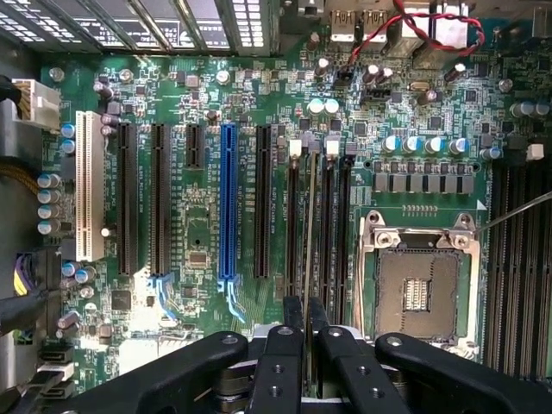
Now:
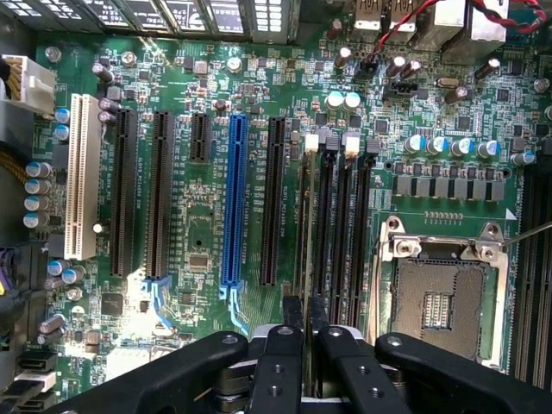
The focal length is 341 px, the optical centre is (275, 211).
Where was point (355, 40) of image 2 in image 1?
[333, 49]
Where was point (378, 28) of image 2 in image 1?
[352, 39]
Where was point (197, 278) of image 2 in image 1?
[198, 273]
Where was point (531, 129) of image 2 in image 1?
[498, 126]
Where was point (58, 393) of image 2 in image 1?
[76, 382]
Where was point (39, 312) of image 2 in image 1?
[55, 310]
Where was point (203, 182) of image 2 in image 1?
[199, 186]
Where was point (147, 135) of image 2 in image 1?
[146, 145]
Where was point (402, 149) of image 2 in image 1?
[380, 149]
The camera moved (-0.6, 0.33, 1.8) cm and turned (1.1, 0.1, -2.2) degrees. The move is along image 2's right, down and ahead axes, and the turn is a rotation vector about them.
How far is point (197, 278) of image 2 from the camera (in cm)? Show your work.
Same point in image 1: (198, 273)
Lens distortion: small
With the camera's turn undone = (198, 273) rotated by (-1.1, -0.1, 2.2) degrees = (195, 277)
Shift in x = 195 − 197 = -2 px, too small to triangulate
Estimated depth ≈ 18.7 cm
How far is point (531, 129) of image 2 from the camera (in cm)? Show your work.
Same point in image 1: (498, 126)
Lens distortion: small
With the camera's turn undone = (498, 126) rotated by (-1.1, -0.1, 2.2) degrees = (499, 142)
Shift in x = 499 − 531 = -32 px
Pixels from centre = 499 − 275 = 224 px
Depth = (focal length × move right − pixels from centre × move ahead) / shift = (341 × (-0.6) − 224 × 1.8) / (-32) = (-204.6 − 403.2) / (-32) = -607.8 / (-32) = 19.0 cm
